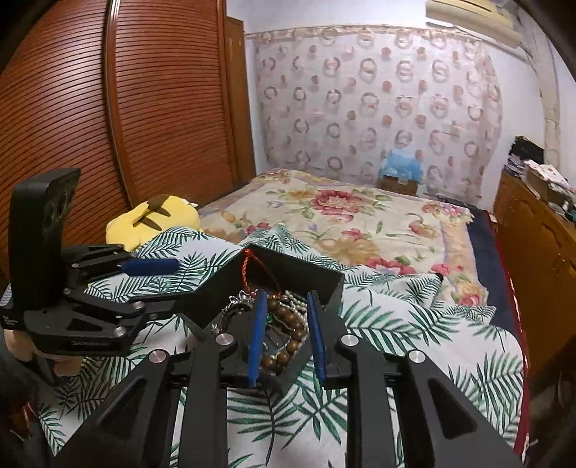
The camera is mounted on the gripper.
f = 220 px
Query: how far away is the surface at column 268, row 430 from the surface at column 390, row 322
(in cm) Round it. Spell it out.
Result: seventeen centimetres
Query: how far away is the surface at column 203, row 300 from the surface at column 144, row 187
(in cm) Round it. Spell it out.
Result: eighty-five centimetres
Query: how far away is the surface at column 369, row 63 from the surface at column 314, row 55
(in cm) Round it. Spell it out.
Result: fifty-one centimetres
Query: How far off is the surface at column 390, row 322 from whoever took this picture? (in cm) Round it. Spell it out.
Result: twenty-two centimetres
